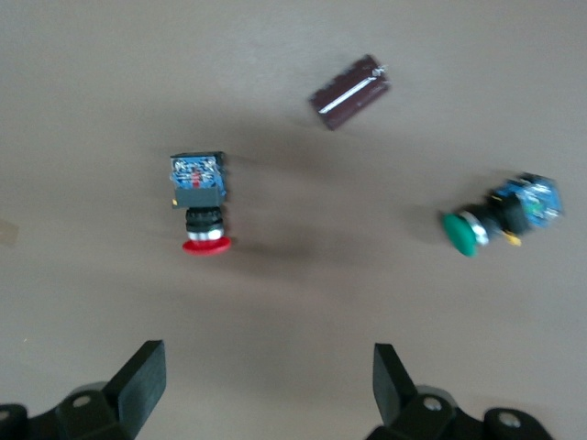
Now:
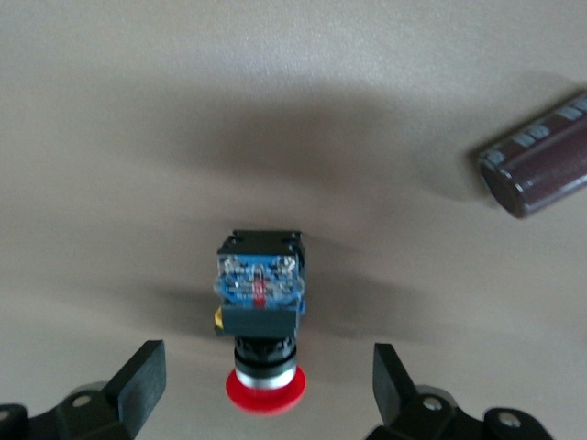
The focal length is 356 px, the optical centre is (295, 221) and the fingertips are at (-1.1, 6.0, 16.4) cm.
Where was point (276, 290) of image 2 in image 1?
[204, 176]
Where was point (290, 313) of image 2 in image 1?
[213, 190]
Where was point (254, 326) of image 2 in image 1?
[194, 199]
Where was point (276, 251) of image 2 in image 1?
[203, 155]
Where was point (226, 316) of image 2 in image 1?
[177, 195]
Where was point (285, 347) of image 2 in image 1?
[214, 216]
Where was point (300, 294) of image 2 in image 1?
[219, 180]
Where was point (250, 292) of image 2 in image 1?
[190, 179]
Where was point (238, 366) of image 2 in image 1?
[188, 229]
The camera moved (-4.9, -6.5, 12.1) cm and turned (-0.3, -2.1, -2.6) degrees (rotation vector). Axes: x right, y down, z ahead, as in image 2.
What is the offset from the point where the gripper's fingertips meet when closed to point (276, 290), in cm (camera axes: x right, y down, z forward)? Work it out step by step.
Same point in image 1: (204, 176)
Lens distortion: small
With the camera's turn undone = (204, 176) rotated by (0.3, 2.1, 2.6) degrees = (220, 171)
Shift in y = 171 - 290 = -119 px
Pixels from centre = 171 - 221 = -50 px
Depth = (focal length · move down - pixels from centre · move ahead) / shift = (356 · (-6.5) - (-50) · 12.1) / (-119) = (-2314 - (-605)) / (-119) = -1709 / (-119) = 14.4 cm
Right of the camera = (x - centre x) · depth / focal length = (276 - 295) · 14.4 / 356 = -0.8 cm
Down from the camera = (y - centre y) · depth / focal length = (290 - 221) · 14.4 / 356 = 2.8 cm
From the fingertips = (right, down, depth) - fingertips = (-0.8, 2.8, 14.4) - (-1.1, 6.0, 16.4) = (0.3, -3.2, -2.0) cm
Between the fingers? no
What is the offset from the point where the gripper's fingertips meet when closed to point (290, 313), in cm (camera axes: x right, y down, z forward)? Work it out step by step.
Same point in image 1: (213, 190)
Lens distortion: small
With the camera's turn undone = (213, 190) rotated by (0.3, 2.1, 2.6) degrees = (228, 185)
Shift in y = 185 - 313 = -128 px
Pixels from centre = 185 - 221 = -36 px
Depth = (focal length · move down - pixels from centre · move ahead) / shift = (356 · (-6.5) - (-36) · 12.1) / (-128) = (-2314 - (-435.6)) / (-128) = -1878.4 / (-128) = 14.7 cm
Right of the camera = (x - centre x) · depth / focal length = (290 - 295) · 14.7 / 356 = -0.2 cm
Down from the camera = (y - centre y) · depth / focal length = (313 - 221) · 14.7 / 356 = 3.8 cm
From the fingertips = (right, down, depth) - fingertips = (-0.2, 3.8, 14.7) - (-1.1, 6.0, 16.4) = (0.9, -2.2, -1.7) cm
Between the fingers? no
